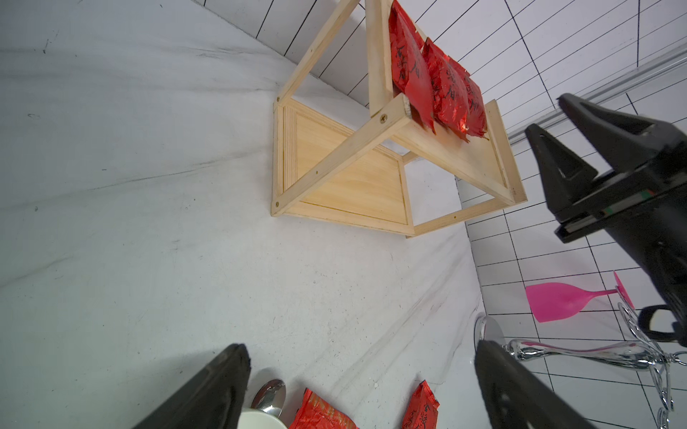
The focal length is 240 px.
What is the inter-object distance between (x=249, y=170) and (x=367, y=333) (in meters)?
0.287

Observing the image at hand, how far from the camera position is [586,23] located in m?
0.461

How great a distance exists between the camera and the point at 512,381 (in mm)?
72

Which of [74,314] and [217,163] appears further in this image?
[217,163]

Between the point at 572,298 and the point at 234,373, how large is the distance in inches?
27.03

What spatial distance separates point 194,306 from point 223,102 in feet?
0.795

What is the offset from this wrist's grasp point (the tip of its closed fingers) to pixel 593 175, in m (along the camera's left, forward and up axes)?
(-0.176, 0.083, 0.078)

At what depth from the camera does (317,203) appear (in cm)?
36.0

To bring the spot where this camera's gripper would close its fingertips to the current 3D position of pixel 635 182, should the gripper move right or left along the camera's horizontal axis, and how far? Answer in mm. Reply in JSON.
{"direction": "right", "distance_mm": 172}

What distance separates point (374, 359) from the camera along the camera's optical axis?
14.77 inches

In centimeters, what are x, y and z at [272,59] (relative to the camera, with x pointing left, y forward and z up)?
(14.0, 40.6, 24.7)

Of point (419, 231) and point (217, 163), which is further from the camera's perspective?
point (419, 231)

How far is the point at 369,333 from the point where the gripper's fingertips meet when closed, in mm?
315

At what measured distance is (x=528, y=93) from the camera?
2.003 ft

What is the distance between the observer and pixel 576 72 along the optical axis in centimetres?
56.5

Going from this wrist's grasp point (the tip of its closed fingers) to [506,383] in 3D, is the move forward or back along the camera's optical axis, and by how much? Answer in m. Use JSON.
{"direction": "back", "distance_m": 0.021}

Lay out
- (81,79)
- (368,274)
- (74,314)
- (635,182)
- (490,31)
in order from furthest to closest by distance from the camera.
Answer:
(490,31) → (368,274) → (81,79) → (74,314) → (635,182)

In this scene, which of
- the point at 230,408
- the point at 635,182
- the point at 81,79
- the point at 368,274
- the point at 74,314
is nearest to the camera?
the point at 230,408

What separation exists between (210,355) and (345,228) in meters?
0.241

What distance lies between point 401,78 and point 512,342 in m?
0.652

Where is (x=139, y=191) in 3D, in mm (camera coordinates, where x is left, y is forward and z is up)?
(213, 236, 22)

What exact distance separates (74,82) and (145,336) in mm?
231

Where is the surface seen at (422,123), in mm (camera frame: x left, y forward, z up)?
(-61, 220, 78)

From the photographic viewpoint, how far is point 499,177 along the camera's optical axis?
14.13 inches

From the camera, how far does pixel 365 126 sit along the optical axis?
20.0 cm

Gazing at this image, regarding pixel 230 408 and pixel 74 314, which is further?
pixel 74 314

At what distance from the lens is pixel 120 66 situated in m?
0.255
